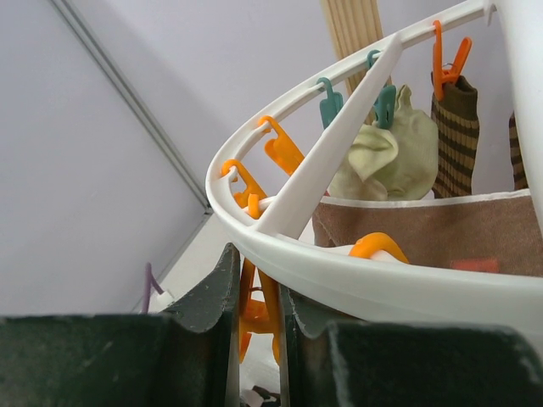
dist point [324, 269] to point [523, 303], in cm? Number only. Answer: 4.9
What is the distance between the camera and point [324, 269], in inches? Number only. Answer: 3.8
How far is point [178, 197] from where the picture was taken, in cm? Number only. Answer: 99.3
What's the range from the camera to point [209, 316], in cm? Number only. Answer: 7.3
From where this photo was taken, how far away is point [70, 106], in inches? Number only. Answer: 29.3
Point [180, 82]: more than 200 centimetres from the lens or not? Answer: no
